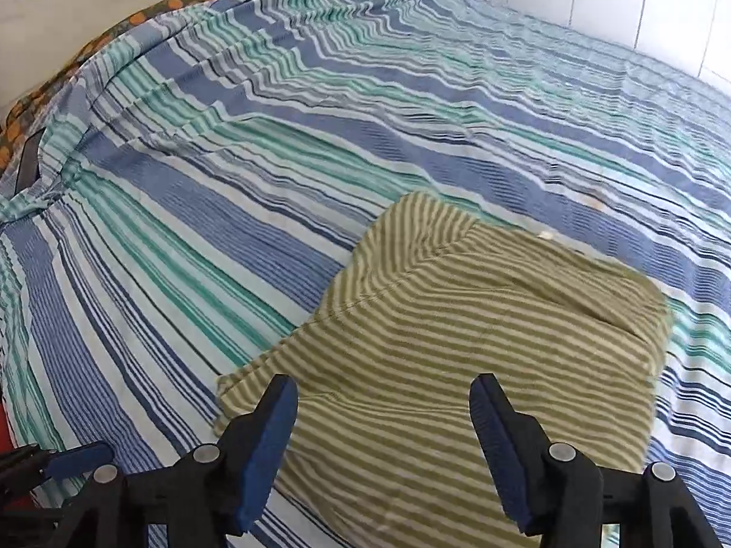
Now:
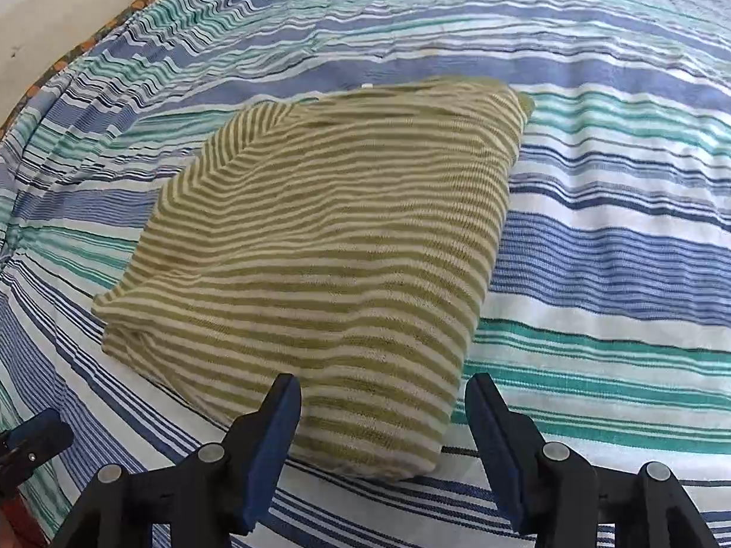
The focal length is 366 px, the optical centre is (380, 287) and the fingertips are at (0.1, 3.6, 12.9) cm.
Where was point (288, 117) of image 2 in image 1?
[466, 235]
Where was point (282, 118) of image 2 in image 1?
[459, 231]
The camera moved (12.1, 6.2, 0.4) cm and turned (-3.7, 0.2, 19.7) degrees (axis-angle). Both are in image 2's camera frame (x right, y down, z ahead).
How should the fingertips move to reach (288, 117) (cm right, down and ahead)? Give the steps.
In image 1: (466, 235)
Lens distortion: too large to triangulate
Depth by eye: about 27.0 cm
Right of the camera: about -7.6 cm
Down from the camera: about -13.9 cm
From the fingertips = (right, down, depth) - fingertips = (-7.6, -13.9, 27.0) - (0.1, 3.6, 12.9) = (-7.7, -17.5, 14.1) cm
If I closed now, would that point be between the fingertips? no
